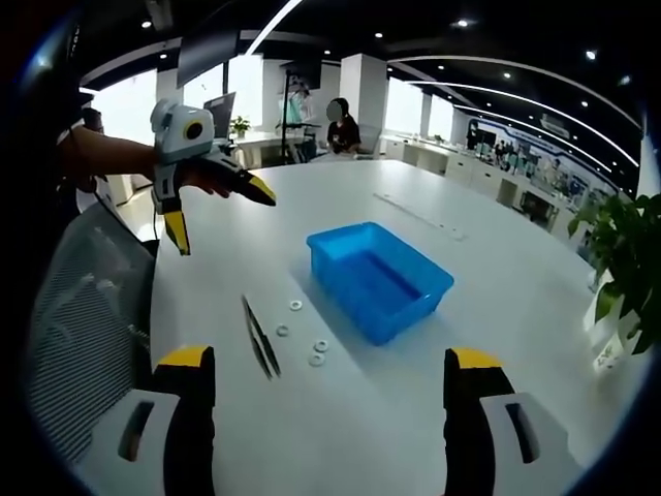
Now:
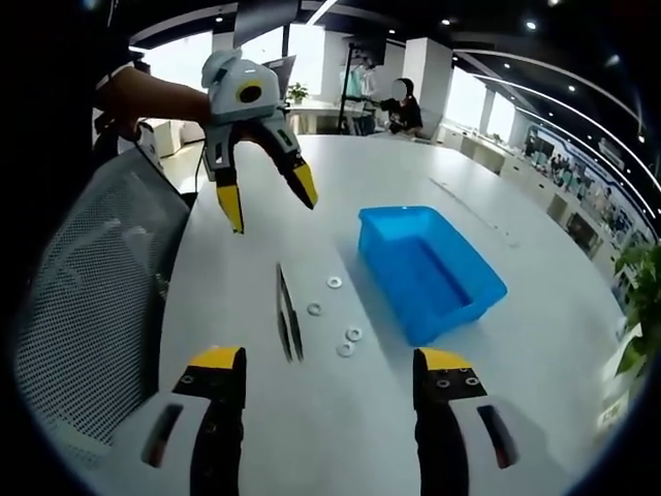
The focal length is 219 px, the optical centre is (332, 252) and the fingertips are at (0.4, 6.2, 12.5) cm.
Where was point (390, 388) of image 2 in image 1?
[364, 387]
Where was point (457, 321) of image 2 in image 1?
[413, 317]
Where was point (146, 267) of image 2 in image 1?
[121, 318]
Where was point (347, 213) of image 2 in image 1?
[297, 241]
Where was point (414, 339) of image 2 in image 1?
[376, 340]
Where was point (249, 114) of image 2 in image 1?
[192, 151]
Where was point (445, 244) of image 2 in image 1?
[391, 252]
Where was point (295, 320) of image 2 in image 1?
[267, 343]
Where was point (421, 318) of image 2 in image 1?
[379, 321]
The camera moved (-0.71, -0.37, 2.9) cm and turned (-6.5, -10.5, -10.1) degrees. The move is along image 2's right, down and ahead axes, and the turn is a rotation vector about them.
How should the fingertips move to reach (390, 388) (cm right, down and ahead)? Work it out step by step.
Match in image 1: (364, 387)
Lens distortion: too large to triangulate
Estimated depth ≈ 15.6 cm
Right of the camera ≈ 5.0 cm
Down from the camera ≈ 11.5 cm
Offset = (right, down, depth) - fingertips = (5.0, 11.5, 15.6) - (0.4, 6.2, 12.5) = (4.6, 5.3, 3.1) cm
Would the fingertips close on that exact spot? no
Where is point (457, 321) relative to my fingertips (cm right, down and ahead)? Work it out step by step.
Match in image 1: (413, 317)
Lens distortion: too large to triangulate
Estimated depth ≈ 17.1 cm
Right of the camera ≈ 11.4 cm
Down from the camera ≈ 6.4 cm
Offset = (right, down, depth) - fingertips = (11.4, 6.4, 17.1) - (0.4, 6.2, 12.5) = (11.0, 0.2, 4.6) cm
Would the fingertips close on that exact spot? no
